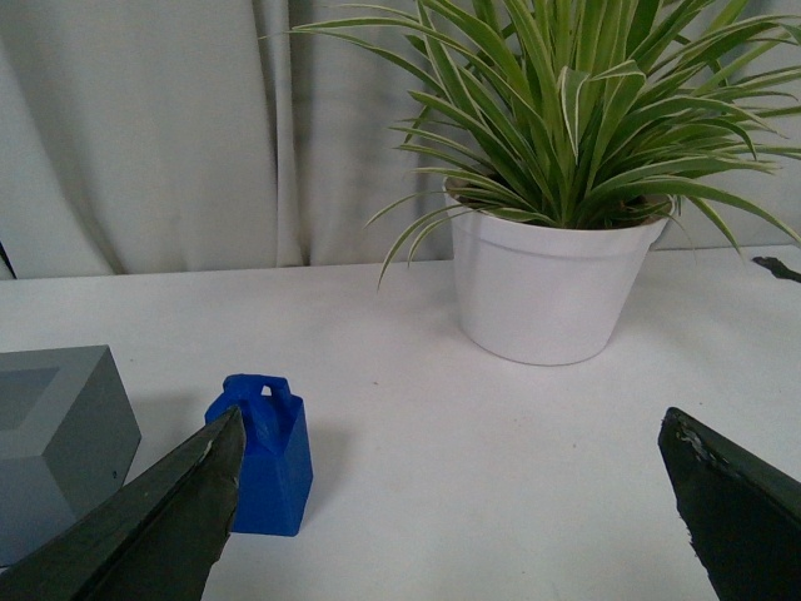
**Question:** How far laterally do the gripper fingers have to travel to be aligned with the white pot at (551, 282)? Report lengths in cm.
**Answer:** Right 10.2 cm.

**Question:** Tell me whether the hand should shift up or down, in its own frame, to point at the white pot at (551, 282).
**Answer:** Down.

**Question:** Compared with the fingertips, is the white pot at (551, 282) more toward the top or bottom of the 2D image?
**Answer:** Top.

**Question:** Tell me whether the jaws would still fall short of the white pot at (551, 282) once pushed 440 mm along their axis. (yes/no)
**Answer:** No.

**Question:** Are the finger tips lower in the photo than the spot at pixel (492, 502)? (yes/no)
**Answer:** No.

